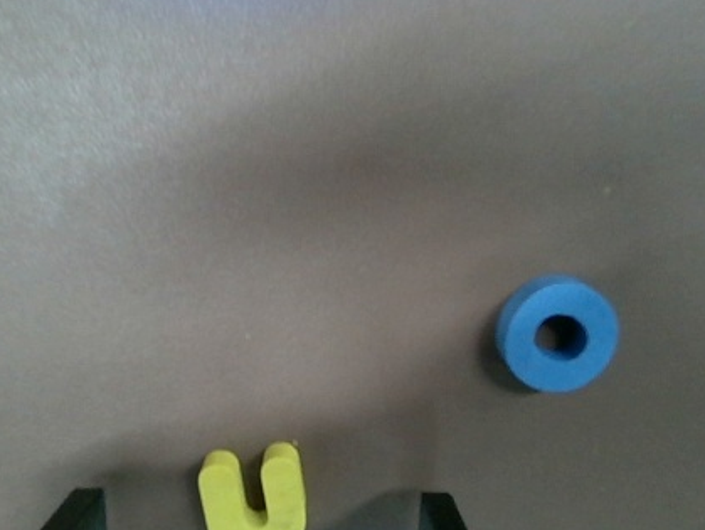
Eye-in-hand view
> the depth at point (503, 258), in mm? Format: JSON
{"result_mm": 147}
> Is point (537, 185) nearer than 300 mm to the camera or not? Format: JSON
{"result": true}
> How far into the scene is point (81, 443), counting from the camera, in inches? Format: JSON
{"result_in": 6}
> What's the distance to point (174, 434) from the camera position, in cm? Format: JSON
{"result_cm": 15}
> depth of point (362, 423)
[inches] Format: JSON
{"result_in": 6}
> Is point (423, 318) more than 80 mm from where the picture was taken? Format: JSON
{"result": true}
